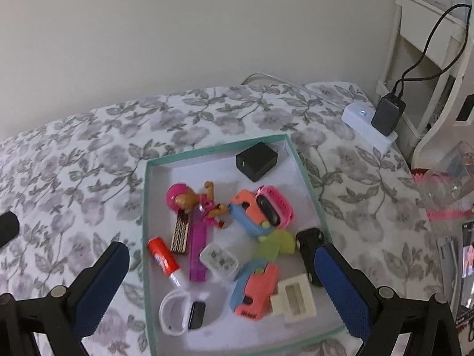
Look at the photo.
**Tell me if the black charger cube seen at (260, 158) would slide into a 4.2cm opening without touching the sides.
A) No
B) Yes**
A)

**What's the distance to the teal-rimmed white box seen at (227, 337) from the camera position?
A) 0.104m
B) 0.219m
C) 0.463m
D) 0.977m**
B)

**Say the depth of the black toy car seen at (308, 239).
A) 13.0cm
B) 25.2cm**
B)

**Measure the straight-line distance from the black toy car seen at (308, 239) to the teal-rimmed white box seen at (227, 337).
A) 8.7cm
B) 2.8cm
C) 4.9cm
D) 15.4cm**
D)

